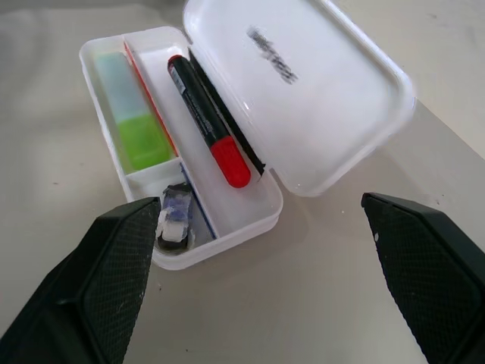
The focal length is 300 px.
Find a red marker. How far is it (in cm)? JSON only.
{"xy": [223, 147], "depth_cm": 20.0}
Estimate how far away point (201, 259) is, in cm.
17.6
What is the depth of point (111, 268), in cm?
6.4
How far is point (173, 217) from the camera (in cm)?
18.0
